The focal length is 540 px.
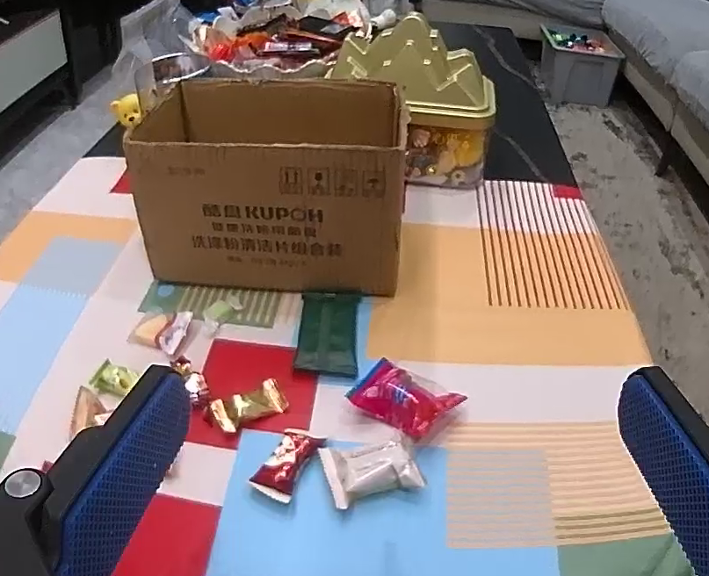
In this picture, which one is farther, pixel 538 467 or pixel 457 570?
pixel 538 467

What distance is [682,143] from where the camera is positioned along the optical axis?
124.0 centimetres

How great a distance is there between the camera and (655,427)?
0.295 feet

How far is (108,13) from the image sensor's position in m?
1.85

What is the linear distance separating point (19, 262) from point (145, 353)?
9.06 inches

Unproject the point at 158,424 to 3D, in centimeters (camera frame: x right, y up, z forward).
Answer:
(-3.9, -2.8, 10.1)

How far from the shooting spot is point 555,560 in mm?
308

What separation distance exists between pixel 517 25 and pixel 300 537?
2.02m

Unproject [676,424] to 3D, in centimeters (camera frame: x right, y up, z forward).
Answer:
(5.7, -2.7, 8.4)

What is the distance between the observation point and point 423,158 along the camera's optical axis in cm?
61.0

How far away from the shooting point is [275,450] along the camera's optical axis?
0.36 m

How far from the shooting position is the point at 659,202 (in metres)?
1.29

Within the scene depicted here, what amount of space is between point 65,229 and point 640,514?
0.64 m

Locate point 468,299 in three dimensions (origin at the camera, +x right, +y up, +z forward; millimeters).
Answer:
(105, -12, 494)

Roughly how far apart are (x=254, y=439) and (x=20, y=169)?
1550 millimetres

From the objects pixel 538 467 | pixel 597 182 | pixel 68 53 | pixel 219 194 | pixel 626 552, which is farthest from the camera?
pixel 68 53

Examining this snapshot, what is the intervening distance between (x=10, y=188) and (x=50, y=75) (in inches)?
19.32

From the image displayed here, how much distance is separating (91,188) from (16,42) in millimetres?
1218

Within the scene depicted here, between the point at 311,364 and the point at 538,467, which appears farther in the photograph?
the point at 311,364

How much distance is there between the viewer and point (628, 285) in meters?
1.06

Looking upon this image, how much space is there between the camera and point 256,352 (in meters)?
0.45

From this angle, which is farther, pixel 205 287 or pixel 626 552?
pixel 205 287

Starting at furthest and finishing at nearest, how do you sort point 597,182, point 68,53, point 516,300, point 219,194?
point 68,53
point 597,182
point 516,300
point 219,194
